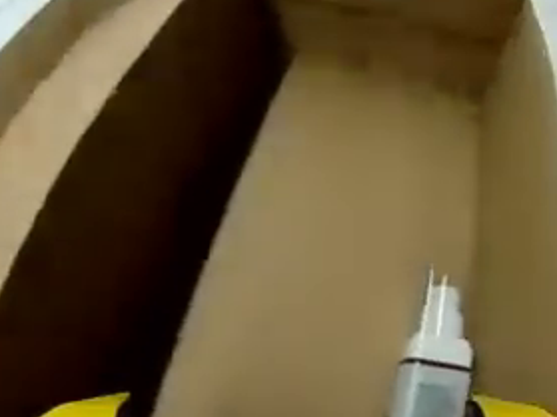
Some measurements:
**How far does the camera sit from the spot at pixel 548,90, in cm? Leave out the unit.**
13.9

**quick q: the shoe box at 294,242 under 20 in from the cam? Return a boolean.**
True

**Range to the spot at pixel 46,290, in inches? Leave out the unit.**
4.6

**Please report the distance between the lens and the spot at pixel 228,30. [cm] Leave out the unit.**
20.1

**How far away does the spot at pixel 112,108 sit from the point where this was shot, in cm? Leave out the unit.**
13.4

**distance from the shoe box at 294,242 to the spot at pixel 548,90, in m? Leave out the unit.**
0.132

